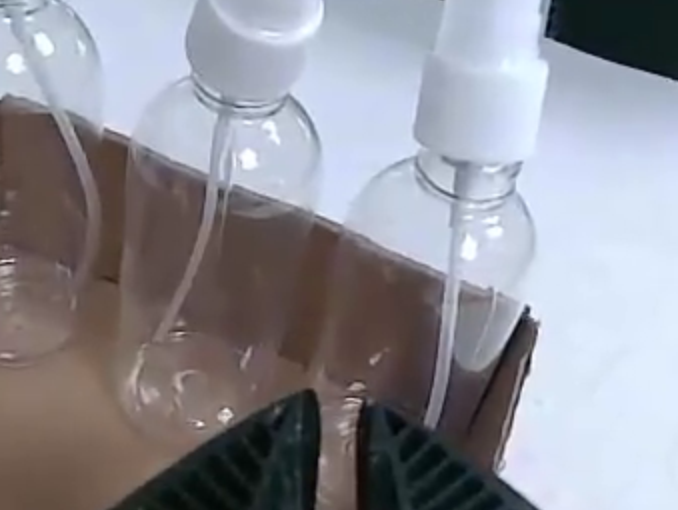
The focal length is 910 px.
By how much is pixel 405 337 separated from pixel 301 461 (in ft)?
0.251

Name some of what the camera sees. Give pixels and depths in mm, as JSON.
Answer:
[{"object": "box", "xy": [41, 473], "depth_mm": 226}]

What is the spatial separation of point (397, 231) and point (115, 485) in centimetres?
10.3

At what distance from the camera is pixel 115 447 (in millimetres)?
236

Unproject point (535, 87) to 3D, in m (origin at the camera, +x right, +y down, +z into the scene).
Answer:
(0.035, -0.030, 0.164)

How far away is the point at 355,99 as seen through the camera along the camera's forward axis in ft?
1.236

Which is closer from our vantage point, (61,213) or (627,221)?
(61,213)

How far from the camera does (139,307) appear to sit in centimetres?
22.2

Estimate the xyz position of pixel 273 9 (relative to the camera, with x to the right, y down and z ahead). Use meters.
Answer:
(-0.011, -0.042, 0.157)

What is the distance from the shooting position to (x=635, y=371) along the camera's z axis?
29.3cm

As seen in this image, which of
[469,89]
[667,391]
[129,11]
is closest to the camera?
[469,89]

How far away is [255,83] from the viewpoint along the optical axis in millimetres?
170

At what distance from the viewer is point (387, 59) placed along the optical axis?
0.404 m

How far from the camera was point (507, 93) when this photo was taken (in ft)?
0.526

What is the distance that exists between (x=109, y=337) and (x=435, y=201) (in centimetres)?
12.4

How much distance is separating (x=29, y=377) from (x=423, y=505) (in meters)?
0.167

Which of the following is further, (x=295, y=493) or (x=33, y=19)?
(x=33, y=19)

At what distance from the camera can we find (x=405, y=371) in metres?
0.205
